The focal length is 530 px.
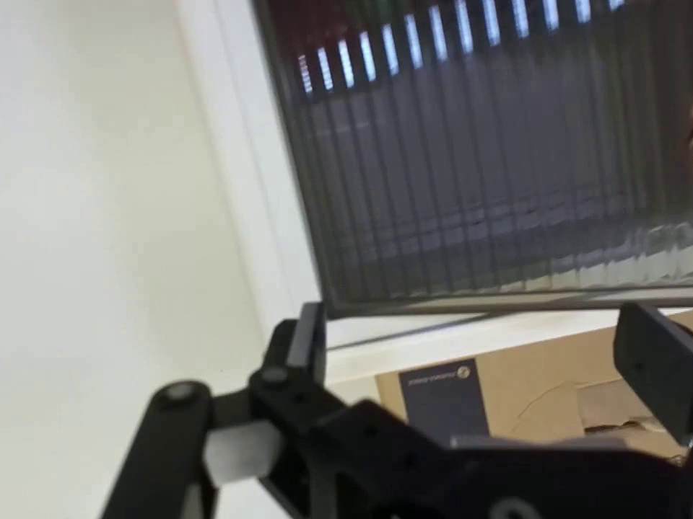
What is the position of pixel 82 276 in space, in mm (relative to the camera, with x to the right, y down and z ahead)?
(-263, 17, 542)

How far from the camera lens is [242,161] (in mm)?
278

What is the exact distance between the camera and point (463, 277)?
0.296 meters

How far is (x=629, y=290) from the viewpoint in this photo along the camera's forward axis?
0.297 metres

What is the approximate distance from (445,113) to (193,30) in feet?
0.441

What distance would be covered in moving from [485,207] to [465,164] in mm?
26

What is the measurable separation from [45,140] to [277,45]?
1.159 ft

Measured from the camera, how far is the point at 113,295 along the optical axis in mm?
547

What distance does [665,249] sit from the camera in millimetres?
293

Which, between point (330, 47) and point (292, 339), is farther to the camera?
point (330, 47)

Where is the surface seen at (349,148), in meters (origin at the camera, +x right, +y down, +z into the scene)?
(0.002, -0.059, 0.281)

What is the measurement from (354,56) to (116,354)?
42.3 cm

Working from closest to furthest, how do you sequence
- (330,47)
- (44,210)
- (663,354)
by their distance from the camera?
1. (663,354)
2. (330,47)
3. (44,210)

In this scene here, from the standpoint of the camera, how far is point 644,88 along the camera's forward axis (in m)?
0.277

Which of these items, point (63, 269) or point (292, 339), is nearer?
point (292, 339)

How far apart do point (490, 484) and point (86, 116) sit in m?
0.542

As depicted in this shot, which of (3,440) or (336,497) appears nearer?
(336,497)

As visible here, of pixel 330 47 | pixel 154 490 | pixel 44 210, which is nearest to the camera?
pixel 154 490

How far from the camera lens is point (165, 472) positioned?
0.290 ft

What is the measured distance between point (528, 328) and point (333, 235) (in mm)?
123

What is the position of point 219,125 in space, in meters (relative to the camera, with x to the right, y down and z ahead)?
(-0.065, -0.069, 0.276)

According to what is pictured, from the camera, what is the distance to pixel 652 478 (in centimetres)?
8.6

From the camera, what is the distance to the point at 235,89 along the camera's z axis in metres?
0.272
